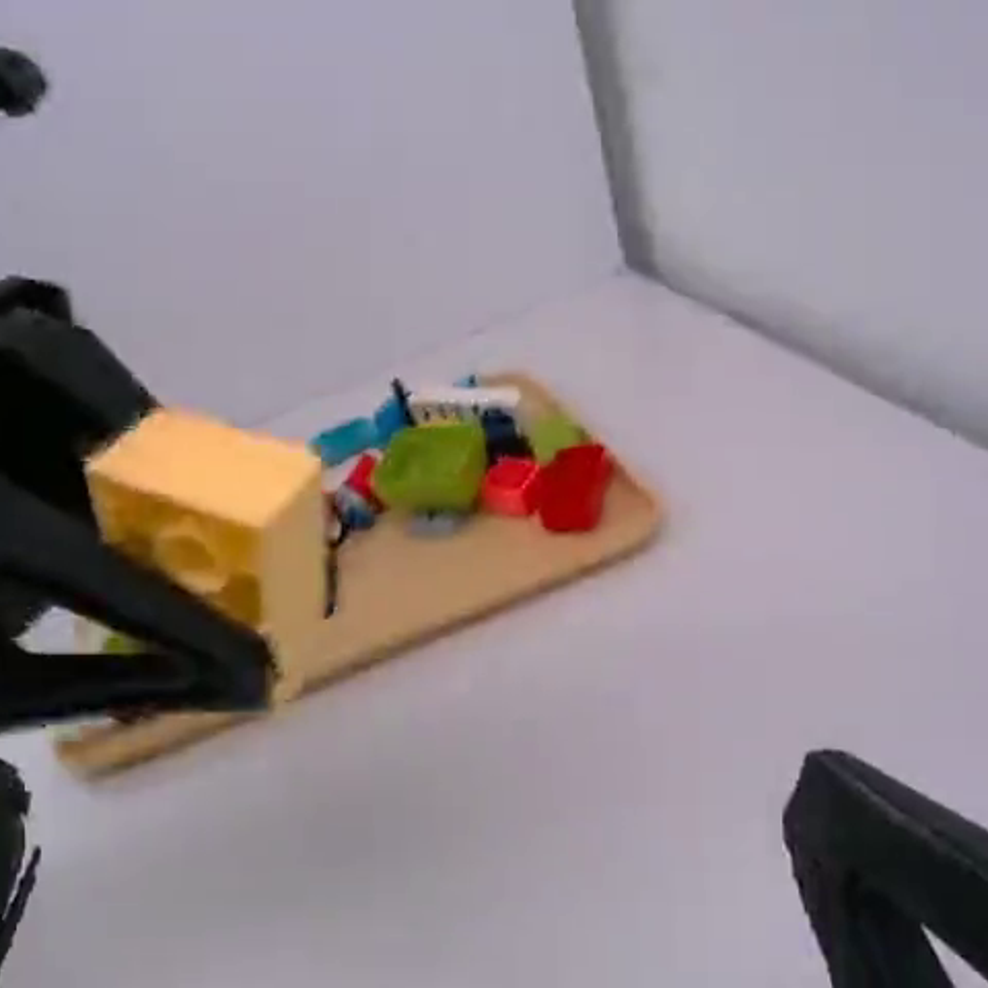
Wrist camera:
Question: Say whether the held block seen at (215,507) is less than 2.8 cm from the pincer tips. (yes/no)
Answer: No

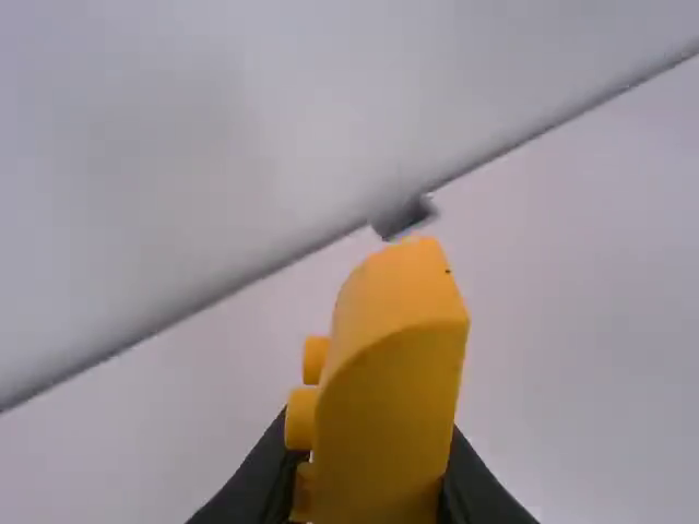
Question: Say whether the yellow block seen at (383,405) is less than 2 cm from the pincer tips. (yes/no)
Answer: No

